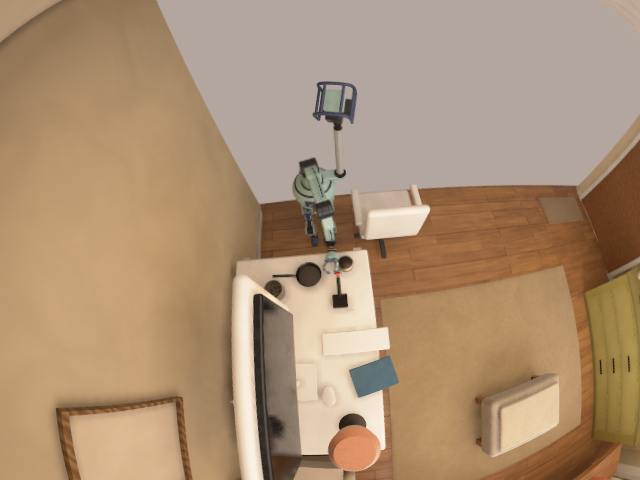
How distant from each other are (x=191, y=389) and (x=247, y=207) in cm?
178.8

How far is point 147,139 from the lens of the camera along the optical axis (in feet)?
3.188

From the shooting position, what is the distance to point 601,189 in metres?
2.038

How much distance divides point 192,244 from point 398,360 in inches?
78.63

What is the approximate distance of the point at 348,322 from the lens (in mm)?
1620

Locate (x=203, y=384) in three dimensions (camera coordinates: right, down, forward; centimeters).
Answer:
(-69.4, 86.1, 123.3)

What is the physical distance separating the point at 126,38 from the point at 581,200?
549.0cm

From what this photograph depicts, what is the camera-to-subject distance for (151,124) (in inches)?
38.99

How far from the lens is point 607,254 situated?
201.3cm

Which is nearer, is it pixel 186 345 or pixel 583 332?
pixel 186 345

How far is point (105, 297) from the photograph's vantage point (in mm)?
685

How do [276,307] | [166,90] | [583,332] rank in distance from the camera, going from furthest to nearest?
[583,332], [166,90], [276,307]

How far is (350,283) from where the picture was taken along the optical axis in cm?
172.9

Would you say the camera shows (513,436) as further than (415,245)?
No

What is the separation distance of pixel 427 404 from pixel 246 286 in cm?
217.8

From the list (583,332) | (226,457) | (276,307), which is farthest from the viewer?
(583,332)

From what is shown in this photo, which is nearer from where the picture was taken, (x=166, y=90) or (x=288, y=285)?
(x=166, y=90)

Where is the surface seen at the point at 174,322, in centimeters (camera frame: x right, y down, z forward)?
(-74.5, 42.2, 110.6)

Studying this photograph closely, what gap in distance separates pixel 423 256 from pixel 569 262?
7.506 ft

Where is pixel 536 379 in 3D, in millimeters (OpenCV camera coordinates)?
(2120, 1366, 1568)

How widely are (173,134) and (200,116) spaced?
412 millimetres

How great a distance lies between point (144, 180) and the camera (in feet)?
3.179

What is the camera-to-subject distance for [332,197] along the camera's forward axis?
2.064 meters
